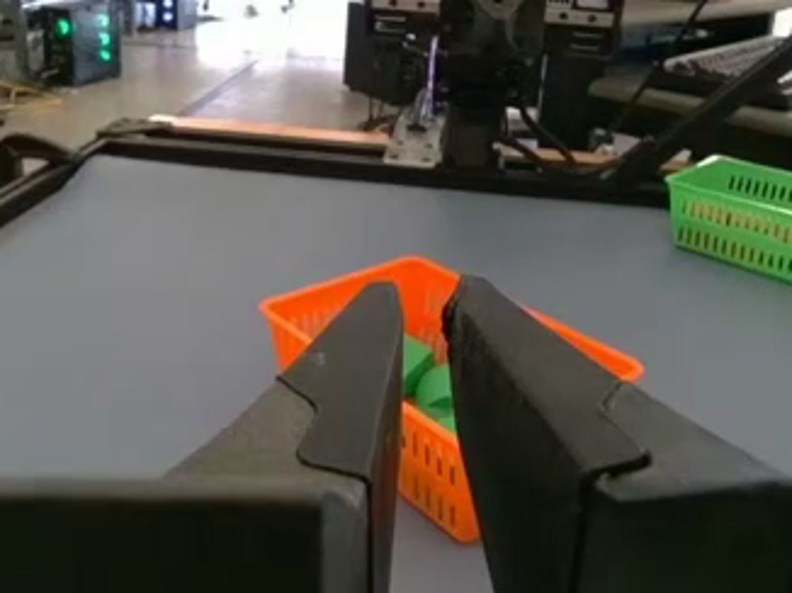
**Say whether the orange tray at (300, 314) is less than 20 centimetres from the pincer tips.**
No.

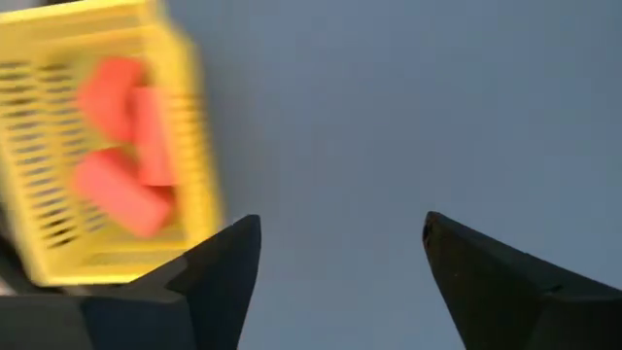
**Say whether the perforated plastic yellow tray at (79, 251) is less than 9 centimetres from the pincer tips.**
No.

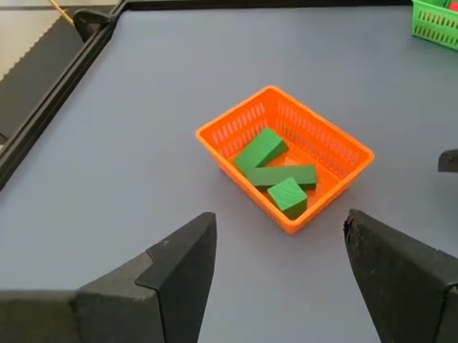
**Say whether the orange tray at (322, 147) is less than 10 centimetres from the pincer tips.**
No.

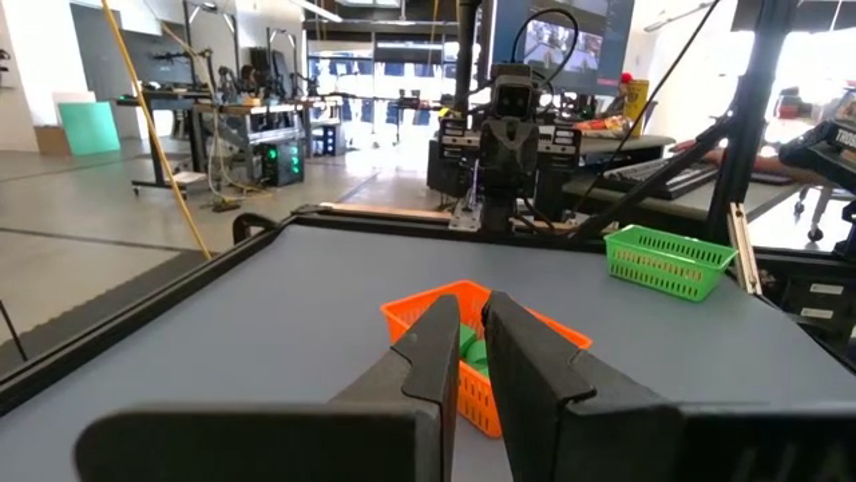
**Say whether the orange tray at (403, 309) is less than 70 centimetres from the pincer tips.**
Yes.

